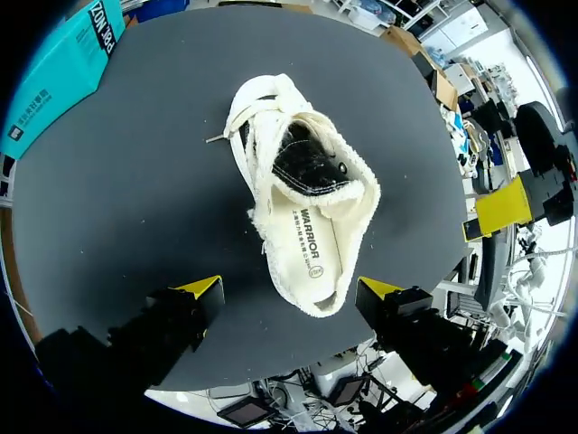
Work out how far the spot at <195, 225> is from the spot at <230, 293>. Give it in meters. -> about 0.082 m
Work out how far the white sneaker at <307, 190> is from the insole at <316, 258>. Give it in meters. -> about 0.087 m
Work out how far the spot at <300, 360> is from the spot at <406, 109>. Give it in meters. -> about 0.496 m
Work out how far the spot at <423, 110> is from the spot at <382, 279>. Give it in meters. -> about 0.412 m
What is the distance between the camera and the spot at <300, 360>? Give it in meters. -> about 0.202 m
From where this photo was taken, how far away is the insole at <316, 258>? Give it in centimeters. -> about 18.1 cm
